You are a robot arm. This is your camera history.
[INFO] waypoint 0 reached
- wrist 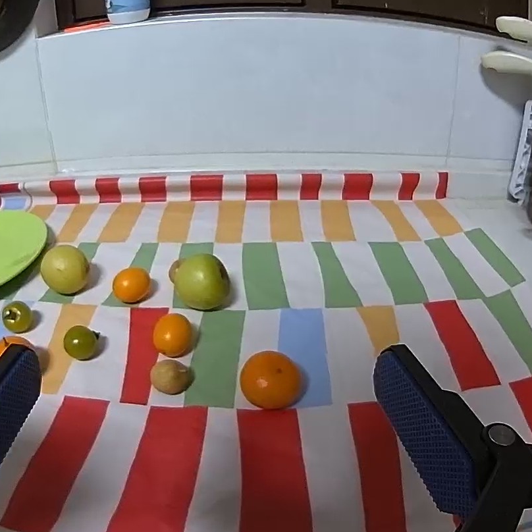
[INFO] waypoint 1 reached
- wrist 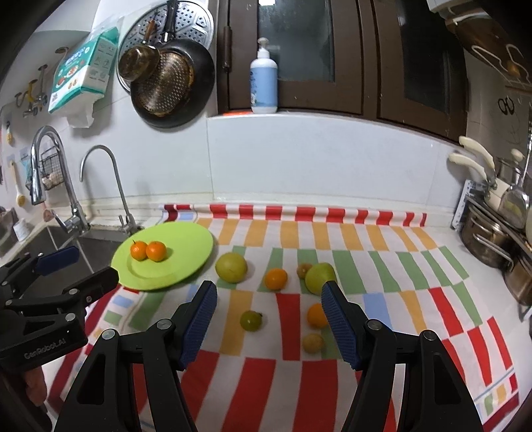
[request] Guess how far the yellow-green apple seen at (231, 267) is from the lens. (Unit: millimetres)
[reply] Maybe 300 mm.
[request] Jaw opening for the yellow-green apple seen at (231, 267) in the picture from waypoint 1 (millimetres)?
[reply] About 50 mm.
